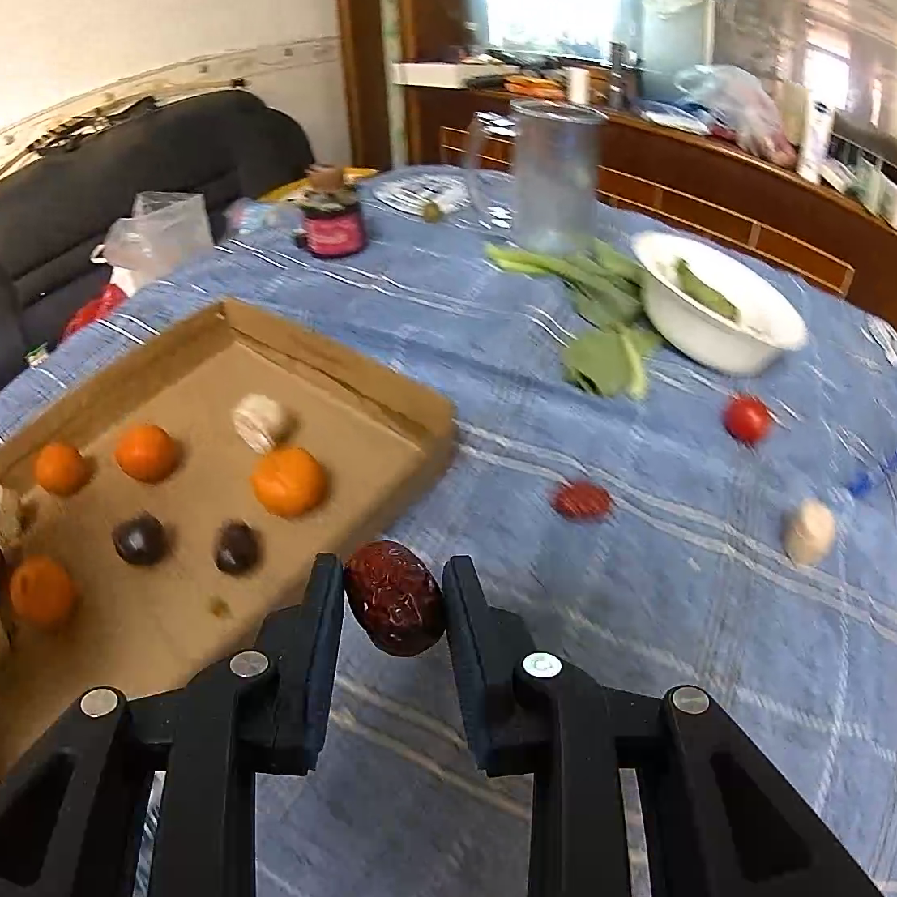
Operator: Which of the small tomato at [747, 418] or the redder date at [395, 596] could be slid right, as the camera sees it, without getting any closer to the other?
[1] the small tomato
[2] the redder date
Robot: 1
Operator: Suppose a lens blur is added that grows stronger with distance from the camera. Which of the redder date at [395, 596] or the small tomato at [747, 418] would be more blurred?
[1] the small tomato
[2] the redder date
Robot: 1
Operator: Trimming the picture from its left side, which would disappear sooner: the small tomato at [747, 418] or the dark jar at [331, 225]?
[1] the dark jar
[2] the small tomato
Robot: 1
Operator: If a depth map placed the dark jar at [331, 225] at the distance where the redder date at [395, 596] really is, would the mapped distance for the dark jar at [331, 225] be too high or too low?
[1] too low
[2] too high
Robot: 1
